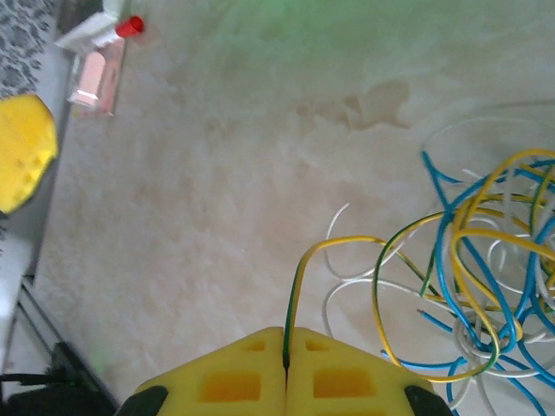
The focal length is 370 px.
measured distance the spot at (493, 200) to the brownish stain at (376, 105) = 3 inches
the small pink packet at (96, 72) camera depth = 18 inches
the brownish stain at (376, 105) camera distance = 8 inches
Distance (the small pink packet at (96, 72), the spot at (109, 266)) = 9 inches
the table at (196, 204) depth from viewpoint = 12 inches
